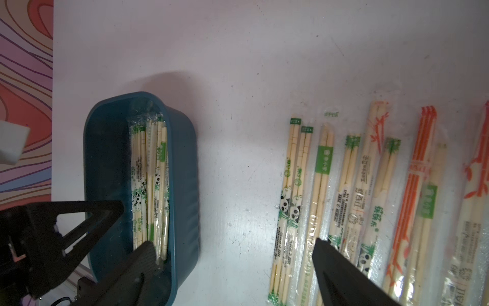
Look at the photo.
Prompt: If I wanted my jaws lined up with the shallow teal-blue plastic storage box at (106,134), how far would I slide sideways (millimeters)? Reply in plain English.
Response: The lateral offset of the shallow teal-blue plastic storage box at (106,134) from the gripper fingertips is 211 millimeters to the left.

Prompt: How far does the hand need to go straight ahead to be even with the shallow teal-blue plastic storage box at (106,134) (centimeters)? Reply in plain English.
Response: The axial distance from the jaws to the shallow teal-blue plastic storage box at (106,134) is 19.0 centimeters.

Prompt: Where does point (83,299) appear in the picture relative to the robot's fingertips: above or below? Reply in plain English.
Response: Point (83,299) appears below the robot's fingertips in the picture.

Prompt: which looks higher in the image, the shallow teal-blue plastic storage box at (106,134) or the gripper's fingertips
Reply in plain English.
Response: The shallow teal-blue plastic storage box at (106,134) is higher in the image.

